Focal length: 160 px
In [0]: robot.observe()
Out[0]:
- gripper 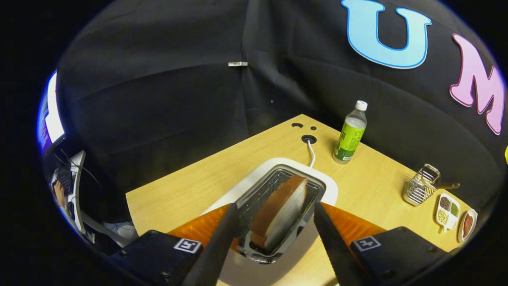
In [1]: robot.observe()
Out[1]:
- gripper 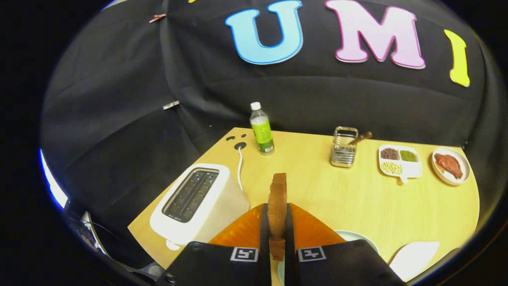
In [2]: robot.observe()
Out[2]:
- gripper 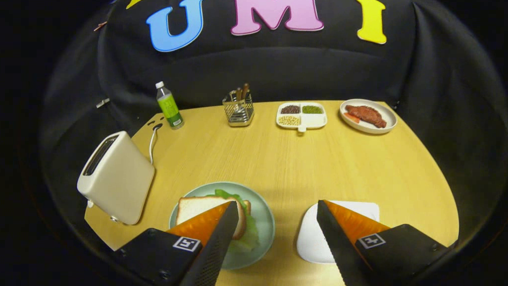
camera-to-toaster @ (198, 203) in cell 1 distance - 251 mm.
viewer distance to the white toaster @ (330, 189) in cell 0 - 181 mm.
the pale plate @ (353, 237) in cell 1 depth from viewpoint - 224 mm.
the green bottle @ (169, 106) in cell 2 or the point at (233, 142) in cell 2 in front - The point at (233, 142) in cell 2.
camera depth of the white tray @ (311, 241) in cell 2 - 195 mm.
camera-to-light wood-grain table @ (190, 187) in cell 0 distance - 387 mm.
